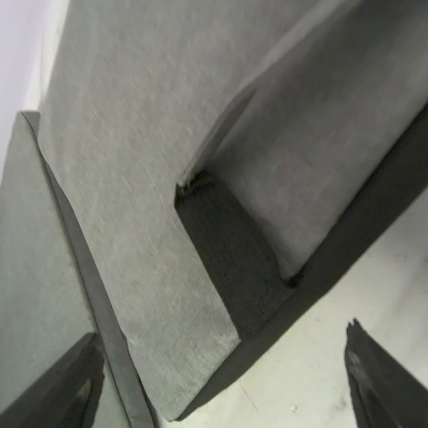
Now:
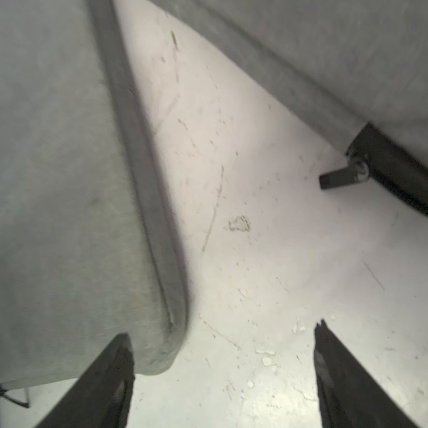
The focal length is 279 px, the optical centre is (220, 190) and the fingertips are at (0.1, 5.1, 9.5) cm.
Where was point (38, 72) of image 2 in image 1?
[37, 257]
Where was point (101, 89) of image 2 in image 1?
[71, 270]
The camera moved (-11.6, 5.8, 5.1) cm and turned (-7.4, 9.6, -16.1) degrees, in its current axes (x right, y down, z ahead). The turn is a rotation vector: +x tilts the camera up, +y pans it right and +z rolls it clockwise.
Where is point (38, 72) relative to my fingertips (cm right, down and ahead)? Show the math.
In image 1: (37, 257)
Lens distortion: small, but non-square pixels can throw off triangulation
Depth by eye: about 23.3 cm
Right of the camera: about -15.2 cm
Down from the camera: about -9.2 cm
Offset = (right, down, depth) - fingertips = (-15.2, -9.2, 23.3) - (0.1, 5.1, 9.5) = (-15.3, -14.3, 13.8) cm
If I closed now, would that point be between the fingertips? no
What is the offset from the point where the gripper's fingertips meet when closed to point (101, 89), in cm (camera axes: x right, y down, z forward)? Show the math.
In image 1: (71, 270)
Lens distortion: small
Without the rotation = (71, 270) rotated by (7.4, -9.6, 16.1) degrees = (-5, 185)
Shift in x = -5 - 101 = -106 px
Pixels from centre = -5 - 220 = -225 px
Depth = (focal length * move right - pixels from centre * move ahead) / shift = (279 * (-11.6) - (-225) * 5.1) / (-106) = (-3236.4 - (-1147.5)) / (-106) = -2088.9 / (-106) = 19.7 cm
Right of the camera: about -8.4 cm
Down from the camera: about -6.7 cm
Offset = (right, down, depth) - fingertips = (-8.4, -6.7, 19.7) - (0.1, 5.1, 9.5) = (-8.5, -11.8, 10.2) cm
If I closed now, would that point be between the fingertips? no
